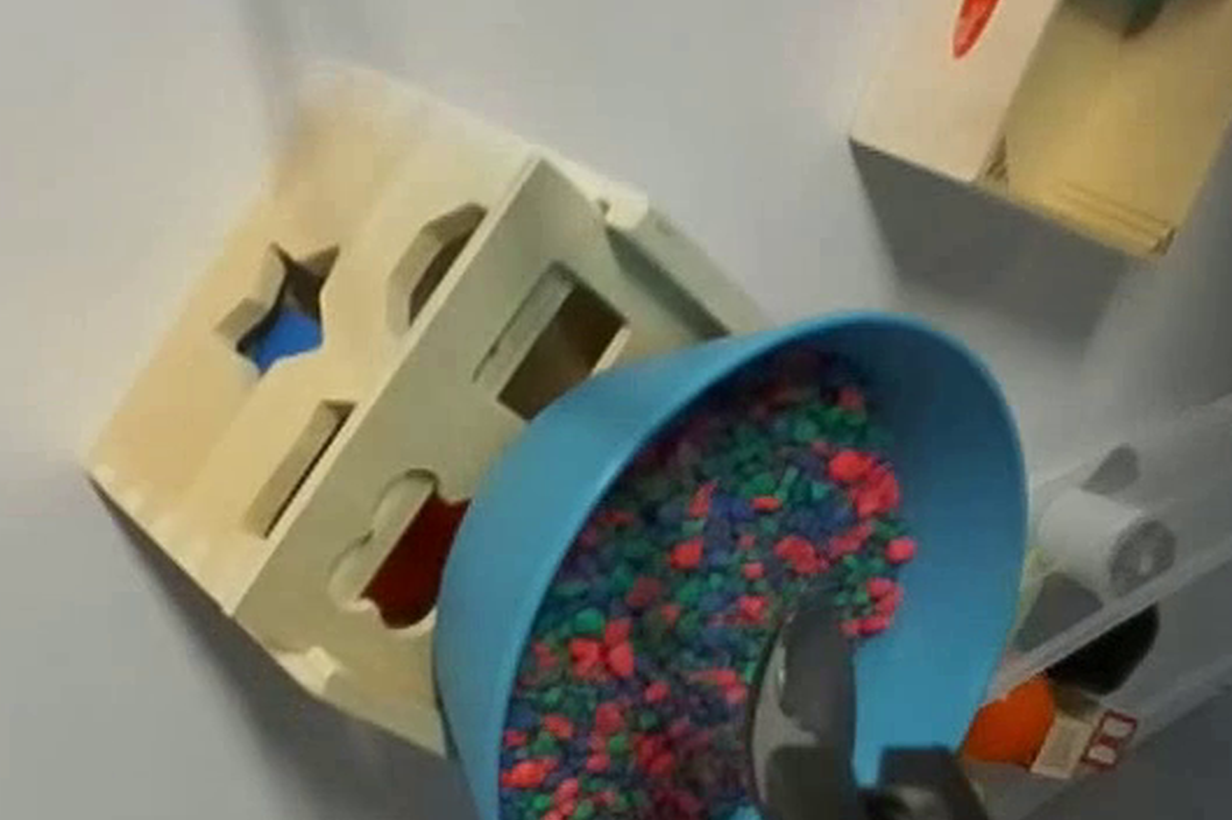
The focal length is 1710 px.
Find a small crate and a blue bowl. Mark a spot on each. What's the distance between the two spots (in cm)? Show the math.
Small crate: pixel (345, 278), depth: about 44.7 cm
Blue bowl: pixel (937, 406), depth: about 42.2 cm
Gap across the image: about 15.4 cm
Depth gap = 44.7 - 42.2 = 2.5 cm
Total distance = sqrt(gap across the image^2 + depth gap^2) = sqrt(15.4^2 + 2.5^2) = 15.6 cm
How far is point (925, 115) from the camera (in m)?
0.59
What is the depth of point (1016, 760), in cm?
76.6
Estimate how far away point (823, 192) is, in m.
0.61
